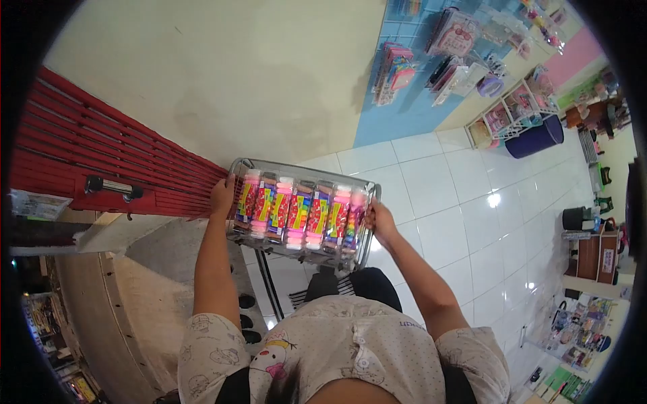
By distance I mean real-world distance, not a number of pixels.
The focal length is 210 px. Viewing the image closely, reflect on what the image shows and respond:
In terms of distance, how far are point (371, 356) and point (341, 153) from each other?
4.194 ft

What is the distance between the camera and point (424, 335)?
0.218 m

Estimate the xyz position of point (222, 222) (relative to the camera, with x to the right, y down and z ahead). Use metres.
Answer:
(-0.248, 0.032, 0.462)

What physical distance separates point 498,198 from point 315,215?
1714 millimetres

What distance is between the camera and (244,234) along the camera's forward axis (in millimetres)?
613

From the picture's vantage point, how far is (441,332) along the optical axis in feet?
1.000

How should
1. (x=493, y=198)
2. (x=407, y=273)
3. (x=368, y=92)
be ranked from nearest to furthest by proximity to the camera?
(x=407, y=273)
(x=368, y=92)
(x=493, y=198)

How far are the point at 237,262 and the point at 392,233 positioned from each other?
1202 millimetres

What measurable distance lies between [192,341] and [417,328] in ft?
0.993

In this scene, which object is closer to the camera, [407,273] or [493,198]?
[407,273]

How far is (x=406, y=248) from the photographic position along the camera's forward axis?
436 mm

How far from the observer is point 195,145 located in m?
0.707

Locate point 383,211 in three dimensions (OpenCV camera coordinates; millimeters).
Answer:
(148, 6, 510)

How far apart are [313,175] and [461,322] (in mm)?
545

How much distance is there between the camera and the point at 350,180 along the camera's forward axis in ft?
1.989

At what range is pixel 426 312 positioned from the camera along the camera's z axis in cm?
35.1

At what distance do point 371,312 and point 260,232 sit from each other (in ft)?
1.418

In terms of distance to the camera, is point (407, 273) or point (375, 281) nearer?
point (407, 273)

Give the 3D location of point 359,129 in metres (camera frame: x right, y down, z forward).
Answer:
(0.188, -0.432, 1.058)

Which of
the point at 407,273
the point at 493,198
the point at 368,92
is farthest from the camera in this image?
the point at 493,198

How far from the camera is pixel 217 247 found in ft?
1.275

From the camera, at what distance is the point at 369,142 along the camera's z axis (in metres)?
1.323
